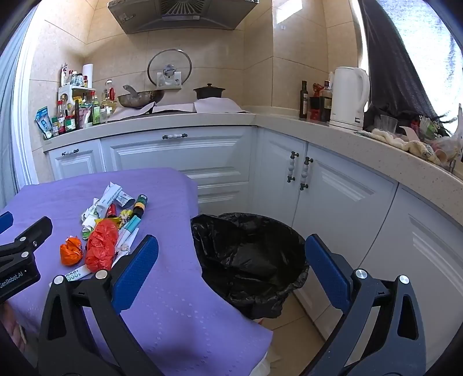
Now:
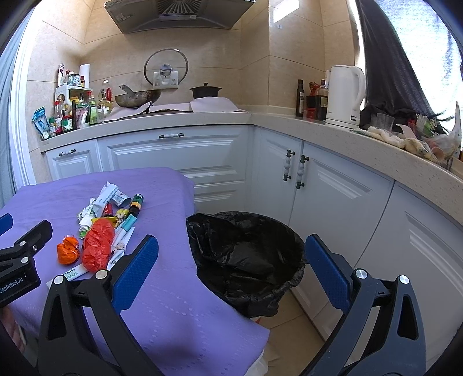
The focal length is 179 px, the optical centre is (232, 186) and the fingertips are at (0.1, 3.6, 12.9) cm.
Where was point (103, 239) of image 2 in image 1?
[106, 240]
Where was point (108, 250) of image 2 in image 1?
[112, 251]
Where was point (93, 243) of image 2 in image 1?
[96, 245]
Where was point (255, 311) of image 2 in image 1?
[258, 313]
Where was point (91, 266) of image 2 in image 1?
[95, 267]
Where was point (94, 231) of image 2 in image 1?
[98, 232]
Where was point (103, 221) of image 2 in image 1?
[107, 222]
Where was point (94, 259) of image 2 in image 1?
[97, 260]
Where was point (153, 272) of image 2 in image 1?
[156, 273]
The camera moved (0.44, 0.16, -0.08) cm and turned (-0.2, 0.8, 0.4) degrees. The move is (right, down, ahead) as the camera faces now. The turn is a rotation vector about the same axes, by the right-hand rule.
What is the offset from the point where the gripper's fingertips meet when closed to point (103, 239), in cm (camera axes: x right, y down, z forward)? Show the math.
Match in image 1: (106, 240)
Lens distortion: too large to triangulate
Estimated depth ≈ 19.8 cm
Right of the camera ≈ -18.5 cm
Down from the camera ≈ 7.5 cm
From the fingertips = (right, down, depth) − fingertips = (-18.5, 7.5, 19.8) − (0.1, 3.6, 12.9) = (-18.6, 3.9, 6.9) cm
Would the fingertips close on that exact spot? no
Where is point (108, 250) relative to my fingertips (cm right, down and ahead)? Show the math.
Match in image 1: (112, 251)
Lens distortion: too large to triangulate
Estimated depth ≈ 19.7 cm
Right of the camera ≈ -17.5 cm
Down from the camera ≈ 9.0 cm
From the fingertips = (right, down, depth) − fingertips = (-17.5, 9.0, 19.7) − (0.1, 3.6, 12.9) = (-17.6, 5.4, 6.8) cm
Would the fingertips close on that exact spot? no
